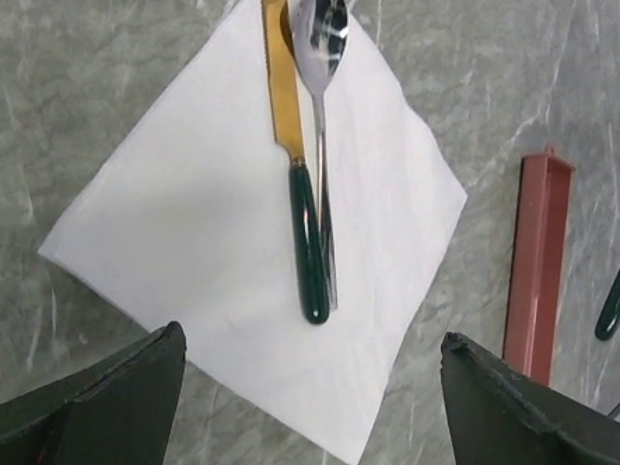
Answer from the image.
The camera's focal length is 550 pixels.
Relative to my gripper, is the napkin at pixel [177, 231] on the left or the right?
Looks like left.

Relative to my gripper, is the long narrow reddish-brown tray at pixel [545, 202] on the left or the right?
Looks like right.

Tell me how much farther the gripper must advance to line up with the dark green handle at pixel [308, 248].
The dark green handle at pixel [308, 248]: 0.109 m.

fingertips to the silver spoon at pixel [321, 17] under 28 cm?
Yes.

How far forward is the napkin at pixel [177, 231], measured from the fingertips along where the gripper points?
I'd say 0.087 m.

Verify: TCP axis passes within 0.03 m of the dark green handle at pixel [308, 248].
No.

